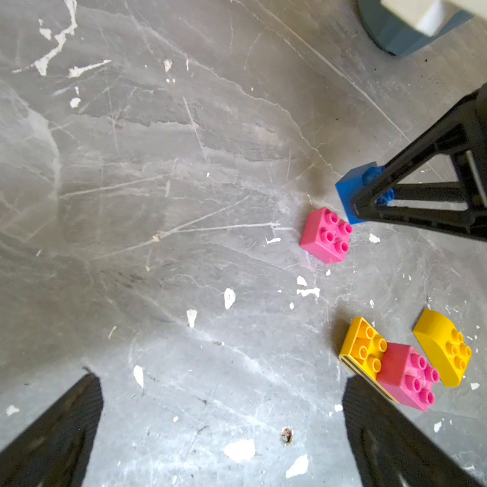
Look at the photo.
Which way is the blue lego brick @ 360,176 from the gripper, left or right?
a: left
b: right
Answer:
b
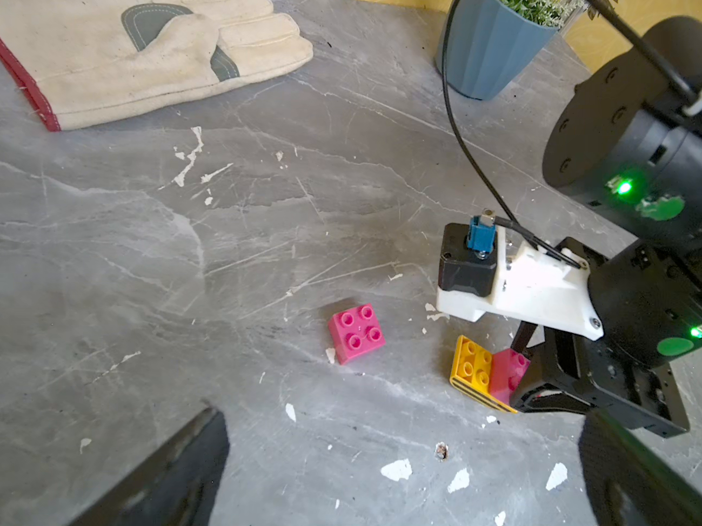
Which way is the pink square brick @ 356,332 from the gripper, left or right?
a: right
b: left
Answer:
b
